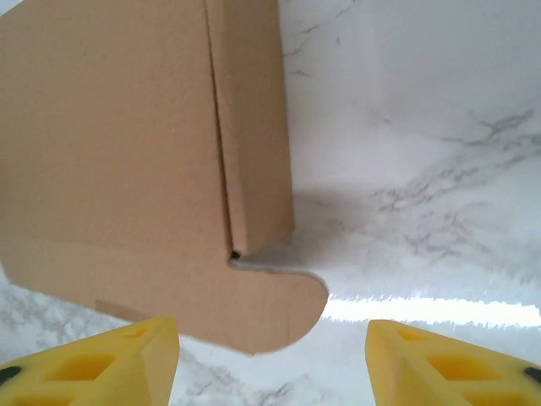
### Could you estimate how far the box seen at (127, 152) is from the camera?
181 mm

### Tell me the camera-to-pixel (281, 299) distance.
148 mm

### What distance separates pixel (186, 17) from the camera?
144 mm

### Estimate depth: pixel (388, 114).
158 mm

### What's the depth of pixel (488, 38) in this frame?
133 mm

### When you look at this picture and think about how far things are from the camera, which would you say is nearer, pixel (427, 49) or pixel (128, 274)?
Pixel (427, 49)

